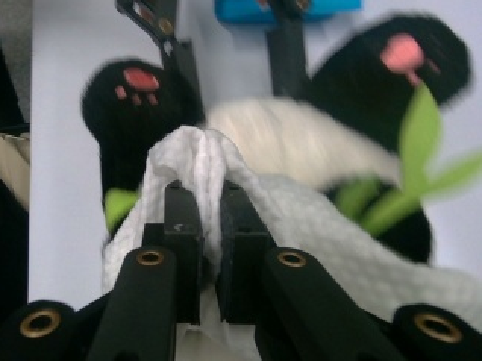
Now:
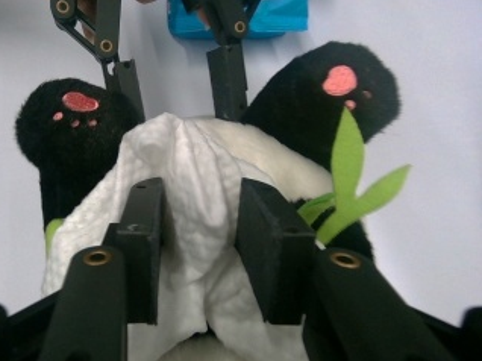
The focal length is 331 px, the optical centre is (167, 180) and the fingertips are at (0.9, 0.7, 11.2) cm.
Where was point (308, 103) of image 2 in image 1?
[367, 79]
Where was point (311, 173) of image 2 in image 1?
[367, 150]
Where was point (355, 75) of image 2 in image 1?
[421, 48]
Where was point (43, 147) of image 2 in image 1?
[107, 122]
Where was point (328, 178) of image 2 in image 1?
[386, 155]
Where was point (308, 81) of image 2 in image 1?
[368, 57]
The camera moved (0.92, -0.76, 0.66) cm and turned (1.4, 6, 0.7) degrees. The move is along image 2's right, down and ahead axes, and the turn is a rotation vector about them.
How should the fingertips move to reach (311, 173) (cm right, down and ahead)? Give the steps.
Match in image 1: (367, 150)
Lens distortion: small, but the shift is too small to rely on once the turn is undone
Depth by eye ≈ 12.9 cm
Right of the camera = (x − centre x) × depth ÷ focal length = (311 − 167) × 12.9 ÷ 331 = 5.6 cm
Down from the camera = (y − centre y) × depth ÷ focal length = (173 − 180) × 12.9 ÷ 331 = -0.3 cm
Offset = (right, down, depth) − fingertips = (5.6, -0.3, 12.9) − (0.9, 0.7, 11.2) = (4.7, -1.0, 1.7) cm
Would closing now pinch that exact spot? no
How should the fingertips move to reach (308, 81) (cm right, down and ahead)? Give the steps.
Match in image 1: (368, 57)
Lens distortion: small, but the shift is too small to rely on once the turn is undone
Depth by eye ≈ 12.7 cm
Right of the camera = (x − centre x) × depth ÷ focal length = (308 − 167) × 12.7 ÷ 331 = 5.4 cm
Down from the camera = (y − centre y) × depth ÷ focal length = (81 − 180) × 12.7 ÷ 331 = -3.8 cm
Offset = (right, down, depth) − fingertips = (5.4, -3.8, 12.7) − (0.9, 0.7, 11.2) = (4.5, -4.5, 1.5) cm
Would closing now pinch that exact spot? no
